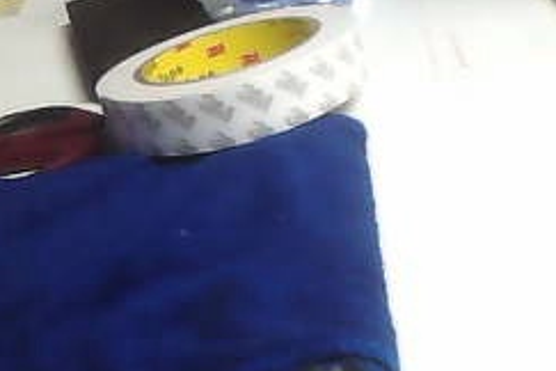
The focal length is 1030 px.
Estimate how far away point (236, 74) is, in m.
0.417
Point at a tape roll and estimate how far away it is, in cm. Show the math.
Position in the image: (234, 81)
Endpoints: (106, 121), (360, 44)
Size in the image = sqrt((360 - 106)^2 + (121 - 44)^2) = 265 px
Physical size: about 11.3 cm
Distance from the camera = focal length * physical size / size in the image = 1030 * 11.3 / 265 = 43.9 cm
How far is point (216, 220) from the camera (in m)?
0.376
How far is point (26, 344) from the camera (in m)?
0.342
